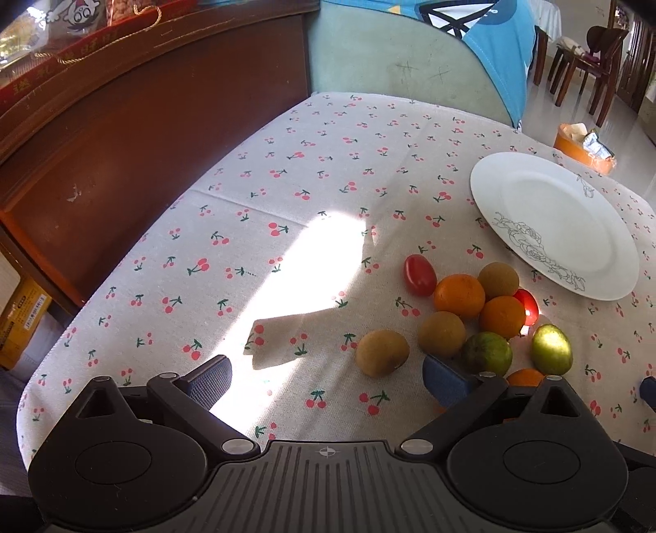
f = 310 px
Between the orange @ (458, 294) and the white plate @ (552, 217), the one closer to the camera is the orange.
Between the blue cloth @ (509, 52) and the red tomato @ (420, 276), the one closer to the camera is the red tomato.
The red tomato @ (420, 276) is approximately 2.2 centimetres in width.
